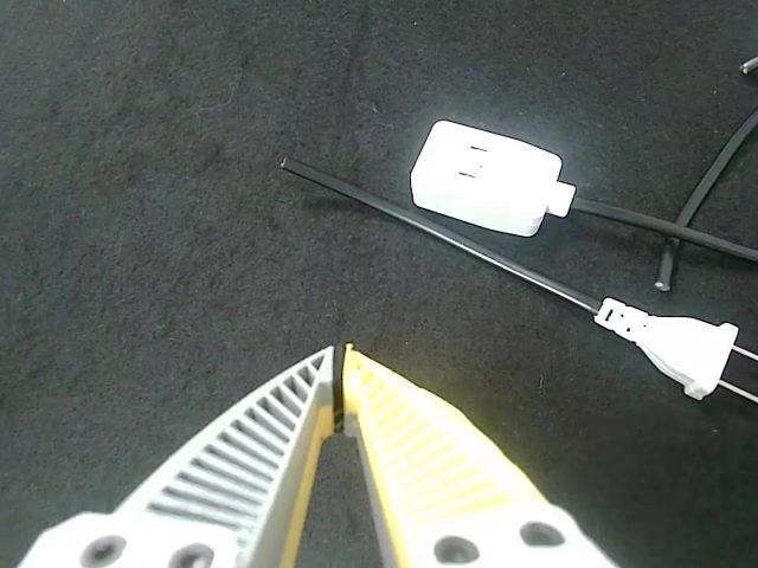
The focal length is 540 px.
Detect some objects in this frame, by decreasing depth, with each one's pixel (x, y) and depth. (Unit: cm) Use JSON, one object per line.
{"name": "black cable", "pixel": [582, 205], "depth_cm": 19.7}
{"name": "white power plug", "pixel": [487, 180], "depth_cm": 19.1}
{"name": "black cable", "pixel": [668, 260], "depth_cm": 18.8}
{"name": "white power plug", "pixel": [695, 353], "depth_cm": 16.6}

